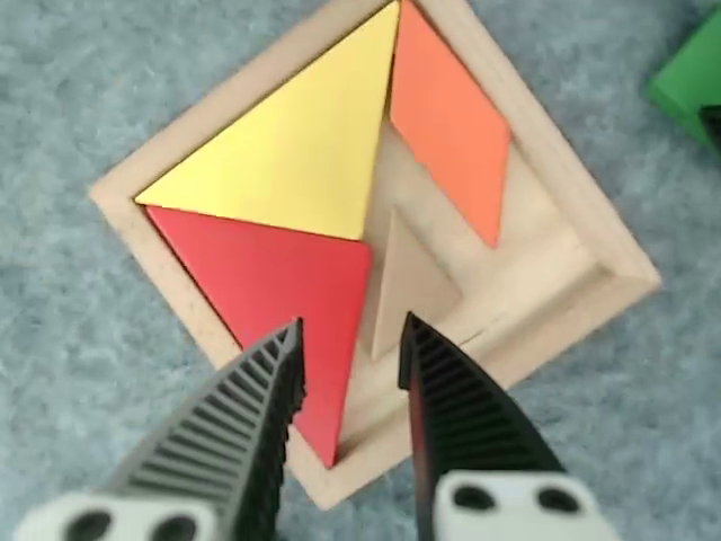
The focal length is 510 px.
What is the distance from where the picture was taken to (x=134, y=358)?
159mm

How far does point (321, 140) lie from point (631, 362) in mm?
106

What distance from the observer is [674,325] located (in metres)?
0.143

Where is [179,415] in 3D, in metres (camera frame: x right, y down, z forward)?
(-0.030, 0.027, 0.091)

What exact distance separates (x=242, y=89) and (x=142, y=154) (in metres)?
0.034

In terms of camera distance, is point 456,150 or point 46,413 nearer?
point 456,150

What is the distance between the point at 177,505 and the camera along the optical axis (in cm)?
7.1

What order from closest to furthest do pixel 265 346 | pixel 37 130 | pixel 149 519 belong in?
pixel 149 519, pixel 265 346, pixel 37 130

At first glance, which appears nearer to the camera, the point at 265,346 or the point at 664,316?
the point at 265,346

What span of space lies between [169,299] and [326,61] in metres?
0.078

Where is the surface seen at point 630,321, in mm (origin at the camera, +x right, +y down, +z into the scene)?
(78, 15, 142)

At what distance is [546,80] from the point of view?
0.472ft

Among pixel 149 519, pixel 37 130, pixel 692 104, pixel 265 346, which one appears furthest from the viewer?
pixel 37 130

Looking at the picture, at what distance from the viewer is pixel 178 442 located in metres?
0.086

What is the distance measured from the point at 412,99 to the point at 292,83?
3.2 cm

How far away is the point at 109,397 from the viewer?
16.1cm

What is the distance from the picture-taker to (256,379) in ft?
0.334

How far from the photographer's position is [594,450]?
14.9 cm

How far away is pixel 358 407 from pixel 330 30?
0.105 m

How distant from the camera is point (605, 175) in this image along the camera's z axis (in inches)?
5.72

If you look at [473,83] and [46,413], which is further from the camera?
[46,413]

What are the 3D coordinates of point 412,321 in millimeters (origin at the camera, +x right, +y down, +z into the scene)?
(15, 13, 117)
